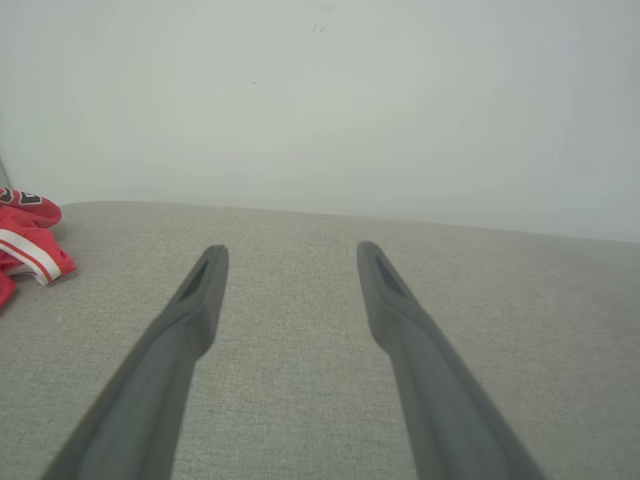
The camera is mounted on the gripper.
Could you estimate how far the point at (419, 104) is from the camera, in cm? 58.4 cm.
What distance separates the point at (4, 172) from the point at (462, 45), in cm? 95.5 cm.
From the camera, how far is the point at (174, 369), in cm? 6.7 cm.
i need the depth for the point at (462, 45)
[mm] 536 mm.
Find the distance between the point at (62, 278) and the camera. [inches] 12.1 in.
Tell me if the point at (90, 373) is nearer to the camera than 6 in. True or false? False.
